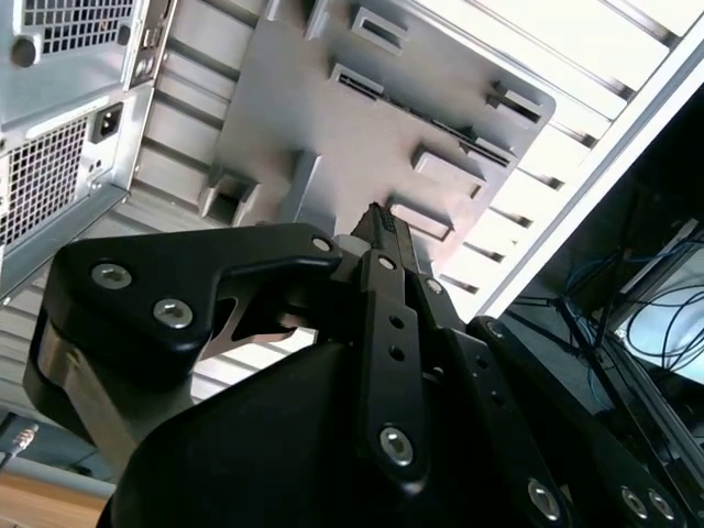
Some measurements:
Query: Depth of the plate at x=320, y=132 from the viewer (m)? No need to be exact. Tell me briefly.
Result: Approximately 0.33 m.
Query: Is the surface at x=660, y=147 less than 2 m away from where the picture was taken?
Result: Yes.
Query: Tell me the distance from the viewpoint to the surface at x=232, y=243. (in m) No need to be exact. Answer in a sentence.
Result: It's 0.10 m away.
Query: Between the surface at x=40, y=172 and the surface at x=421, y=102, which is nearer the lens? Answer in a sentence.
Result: The surface at x=40, y=172 sits closer.
